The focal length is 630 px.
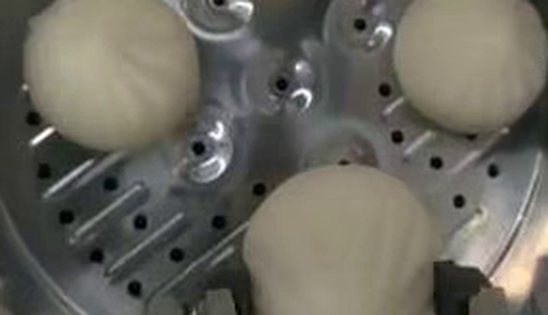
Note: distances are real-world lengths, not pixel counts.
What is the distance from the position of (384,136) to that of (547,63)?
8.3 centimetres

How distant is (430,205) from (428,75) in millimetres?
67

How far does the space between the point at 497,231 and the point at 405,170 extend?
0.054 m

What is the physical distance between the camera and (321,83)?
313 millimetres

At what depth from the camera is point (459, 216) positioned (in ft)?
1.006

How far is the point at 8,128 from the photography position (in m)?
0.299

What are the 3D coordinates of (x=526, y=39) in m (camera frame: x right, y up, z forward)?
(0.113, 0.053, 0.272)

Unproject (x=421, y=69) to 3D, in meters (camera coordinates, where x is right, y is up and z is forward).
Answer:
(0.067, 0.040, 0.280)

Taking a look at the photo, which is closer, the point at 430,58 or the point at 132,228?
the point at 430,58

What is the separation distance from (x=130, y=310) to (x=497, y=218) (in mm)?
181

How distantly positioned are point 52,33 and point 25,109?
2.12 inches

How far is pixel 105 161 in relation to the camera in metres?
0.304

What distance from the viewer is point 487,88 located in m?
0.269

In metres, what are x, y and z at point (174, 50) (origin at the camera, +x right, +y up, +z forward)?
(-0.042, 0.046, 0.270)

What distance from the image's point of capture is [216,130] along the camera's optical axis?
1.016ft

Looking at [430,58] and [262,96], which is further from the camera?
[262,96]

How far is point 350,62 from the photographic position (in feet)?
1.024

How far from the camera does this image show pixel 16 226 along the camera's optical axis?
296 millimetres

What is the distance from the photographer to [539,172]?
0.298m
